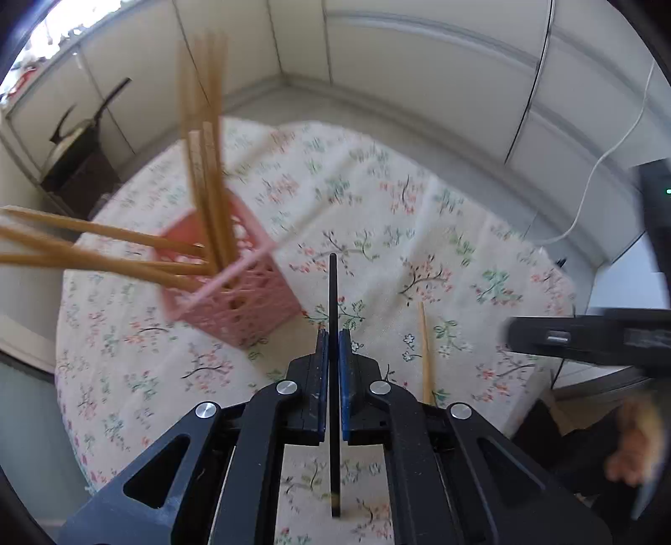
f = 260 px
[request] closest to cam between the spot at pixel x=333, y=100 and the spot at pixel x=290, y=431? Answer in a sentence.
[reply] Comparing the spot at pixel x=333, y=100 with the spot at pixel x=290, y=431, the nearer to the camera is the spot at pixel x=290, y=431.
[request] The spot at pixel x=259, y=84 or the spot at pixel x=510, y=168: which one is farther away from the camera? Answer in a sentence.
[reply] In terms of distance to the camera, between the spot at pixel x=259, y=84 and the spot at pixel x=510, y=168 the larger belongs to the spot at pixel x=259, y=84.
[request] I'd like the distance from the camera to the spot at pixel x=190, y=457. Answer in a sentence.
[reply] In this image, the depth of the spot at pixel x=190, y=457 is roughly 4.5 centimeters.
